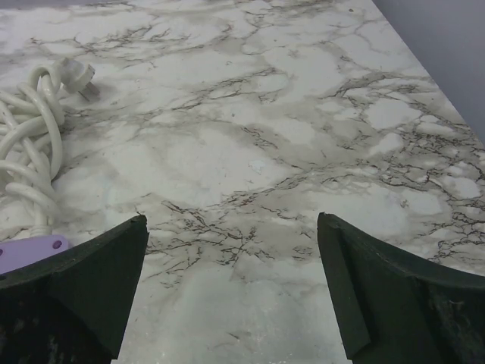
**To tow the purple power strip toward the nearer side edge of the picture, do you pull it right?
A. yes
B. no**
B. no

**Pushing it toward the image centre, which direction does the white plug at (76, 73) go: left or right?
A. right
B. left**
A. right

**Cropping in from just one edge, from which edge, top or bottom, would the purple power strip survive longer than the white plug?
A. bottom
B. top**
B. top

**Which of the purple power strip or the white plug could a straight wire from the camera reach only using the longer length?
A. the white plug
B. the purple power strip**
A. the white plug

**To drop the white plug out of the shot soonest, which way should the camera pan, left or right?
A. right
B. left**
A. right

